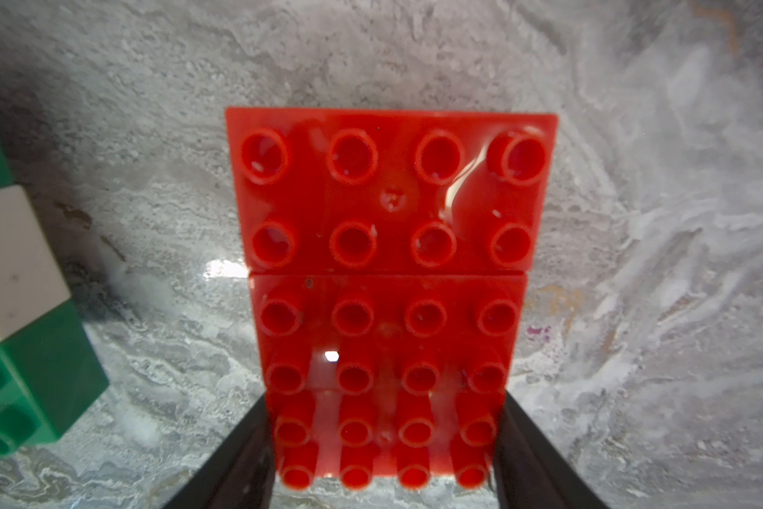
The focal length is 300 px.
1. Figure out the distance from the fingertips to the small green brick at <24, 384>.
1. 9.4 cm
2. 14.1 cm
1
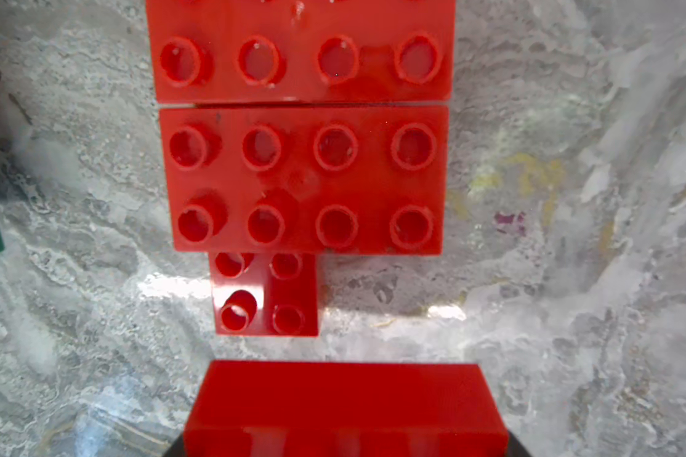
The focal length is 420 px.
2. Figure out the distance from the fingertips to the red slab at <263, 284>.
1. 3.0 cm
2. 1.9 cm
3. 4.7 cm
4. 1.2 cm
3
